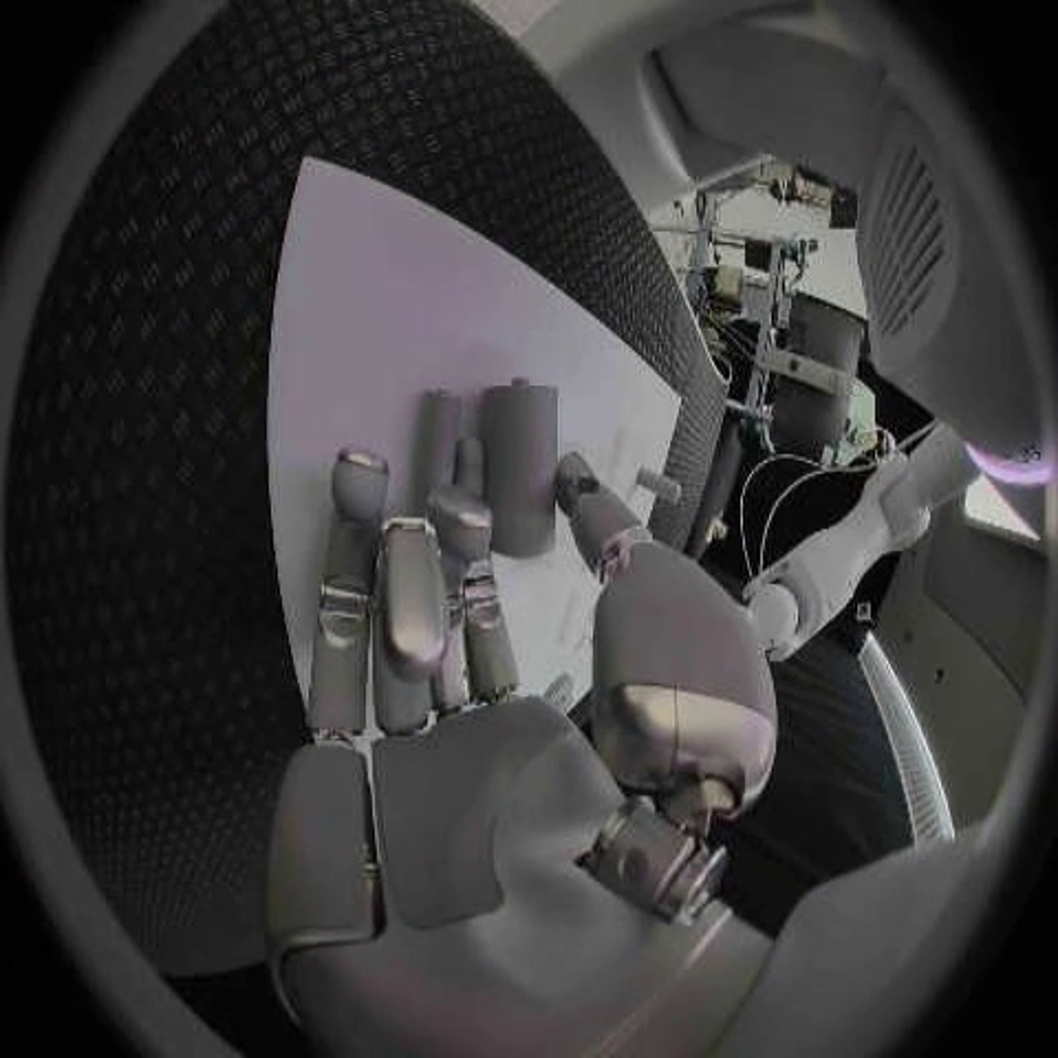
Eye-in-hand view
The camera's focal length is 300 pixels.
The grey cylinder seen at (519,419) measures 3.0 cm across.
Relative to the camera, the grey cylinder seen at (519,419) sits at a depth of 12.2 cm.
